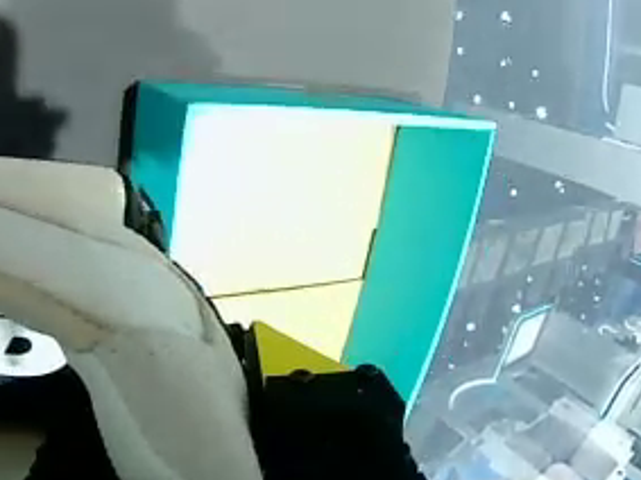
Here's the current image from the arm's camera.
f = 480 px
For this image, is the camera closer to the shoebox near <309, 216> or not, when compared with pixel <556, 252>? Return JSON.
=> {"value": true}
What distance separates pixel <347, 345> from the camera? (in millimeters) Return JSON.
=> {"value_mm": 624}
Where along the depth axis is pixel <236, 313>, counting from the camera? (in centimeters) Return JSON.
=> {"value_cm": 51}
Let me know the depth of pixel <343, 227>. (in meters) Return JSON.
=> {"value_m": 0.55}
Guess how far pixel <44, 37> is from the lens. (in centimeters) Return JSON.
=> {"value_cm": 31}
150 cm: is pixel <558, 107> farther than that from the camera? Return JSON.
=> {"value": false}
